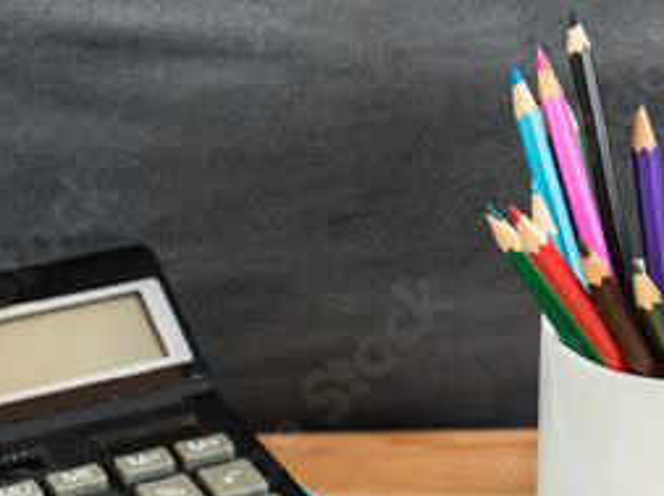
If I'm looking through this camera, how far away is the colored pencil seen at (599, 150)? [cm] About 80.0 cm.
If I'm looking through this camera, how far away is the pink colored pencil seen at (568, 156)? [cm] Around 79.8 cm.
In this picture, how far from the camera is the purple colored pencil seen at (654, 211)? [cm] Looks like 79.2 cm.
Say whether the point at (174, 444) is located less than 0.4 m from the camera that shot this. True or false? False
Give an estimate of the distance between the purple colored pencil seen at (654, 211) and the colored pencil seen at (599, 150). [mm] Approximately 27 mm.
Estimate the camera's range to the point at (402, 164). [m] The camera is 0.934 m from the point at (402, 164).
